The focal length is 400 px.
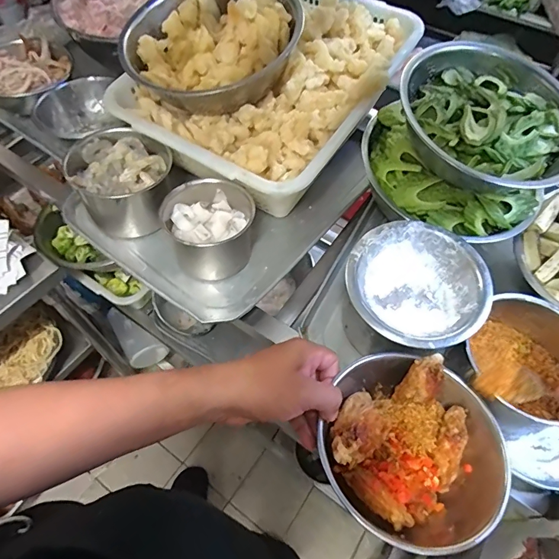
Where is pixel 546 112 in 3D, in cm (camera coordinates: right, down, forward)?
(33.8, -21.1, 51.2)

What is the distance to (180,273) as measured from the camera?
1.840ft

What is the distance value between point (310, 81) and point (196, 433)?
4.008ft

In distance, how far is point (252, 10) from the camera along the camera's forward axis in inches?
21.06

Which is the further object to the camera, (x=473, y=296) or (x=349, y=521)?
(x=349, y=521)

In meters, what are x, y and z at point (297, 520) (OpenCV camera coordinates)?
(0.059, 0.792, 1.332)

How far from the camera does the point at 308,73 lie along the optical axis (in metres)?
0.577

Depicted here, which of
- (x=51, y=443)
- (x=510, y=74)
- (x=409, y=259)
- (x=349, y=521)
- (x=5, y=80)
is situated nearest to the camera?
(x=51, y=443)

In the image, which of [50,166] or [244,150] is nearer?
[244,150]

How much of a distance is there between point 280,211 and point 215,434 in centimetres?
107.8

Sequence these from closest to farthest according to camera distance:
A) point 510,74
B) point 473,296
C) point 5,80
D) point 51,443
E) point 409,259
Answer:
1. point 51,443
2. point 473,296
3. point 409,259
4. point 510,74
5. point 5,80

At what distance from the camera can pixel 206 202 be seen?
57.2 cm

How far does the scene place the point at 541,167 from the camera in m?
0.477

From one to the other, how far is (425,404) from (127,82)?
60.4 centimetres

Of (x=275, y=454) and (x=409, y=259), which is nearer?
(x=409, y=259)

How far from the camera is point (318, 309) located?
0.541 metres

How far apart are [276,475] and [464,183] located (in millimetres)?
1196

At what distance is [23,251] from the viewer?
0.831m

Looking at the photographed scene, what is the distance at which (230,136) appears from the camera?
1.897ft

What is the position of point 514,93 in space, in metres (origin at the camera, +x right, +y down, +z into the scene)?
(0.305, -0.241, 0.526)

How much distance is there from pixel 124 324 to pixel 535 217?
1.321 meters

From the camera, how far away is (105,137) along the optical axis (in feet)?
1.965

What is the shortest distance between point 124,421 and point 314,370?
175mm
